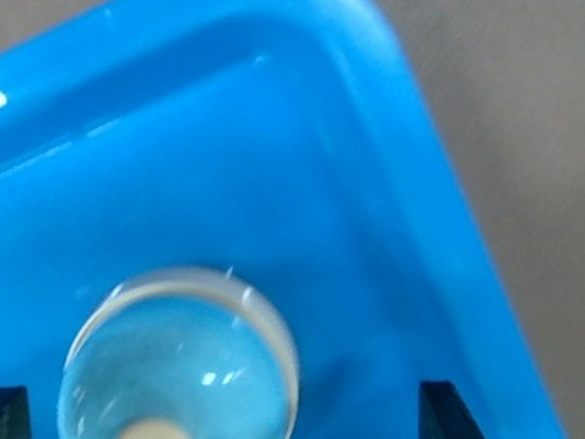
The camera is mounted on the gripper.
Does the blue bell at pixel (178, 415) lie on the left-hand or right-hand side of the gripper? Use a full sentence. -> From the hand's current position, the blue bell at pixel (178, 415) is to the left.
